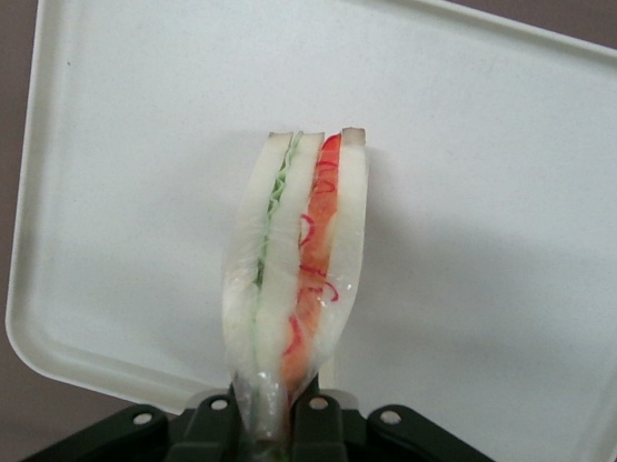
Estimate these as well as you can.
Measured from the camera, the spot at pixel (83, 254) is 10.3 inches away.
The distance between the lens and the spot at pixel (588, 144) is 8.8 inches.
From the spot at pixel (224, 408) to the spot at pixel (19, 79) it is 9.1 inches.
The range from the camera to the spot at pixel (594, 201) is 9.1 inches.
The camera depth at the spot at pixel (51, 58) is 9.2 inches.
A straight line from the spot at pixel (83, 254) to the spot at pixel (51, 58) would be 4.4 inches long.
The spot at pixel (8, 20) lies at roughly 9.3 inches from the camera.
Seen from the camera, the spot at pixel (224, 408) lies at a depth of 4.5 inches.
